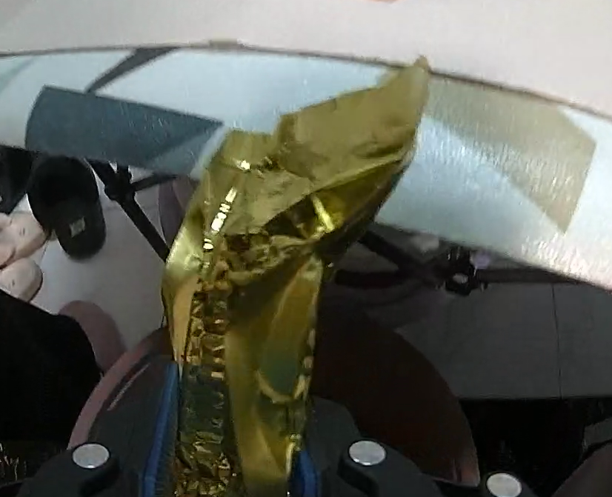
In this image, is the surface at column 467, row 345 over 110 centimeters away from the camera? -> no
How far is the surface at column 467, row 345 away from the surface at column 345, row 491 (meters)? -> 0.590 meters
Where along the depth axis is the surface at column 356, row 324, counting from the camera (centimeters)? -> 28.3 centimeters
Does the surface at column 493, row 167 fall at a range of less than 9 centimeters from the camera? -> no
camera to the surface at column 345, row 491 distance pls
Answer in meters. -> 0.071 meters
